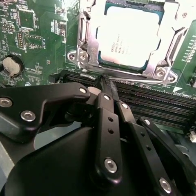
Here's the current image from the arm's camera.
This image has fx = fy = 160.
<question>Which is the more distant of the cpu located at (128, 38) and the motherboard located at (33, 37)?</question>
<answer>the motherboard</answer>
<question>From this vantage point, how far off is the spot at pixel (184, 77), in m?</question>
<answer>0.145 meters</answer>
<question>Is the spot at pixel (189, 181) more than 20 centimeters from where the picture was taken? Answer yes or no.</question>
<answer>no</answer>
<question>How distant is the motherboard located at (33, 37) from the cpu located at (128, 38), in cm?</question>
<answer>9.1 centimeters</answer>
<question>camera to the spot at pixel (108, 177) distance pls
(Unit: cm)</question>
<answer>6.1 centimeters</answer>
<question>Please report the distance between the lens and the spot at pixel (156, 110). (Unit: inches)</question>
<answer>6.7 inches</answer>
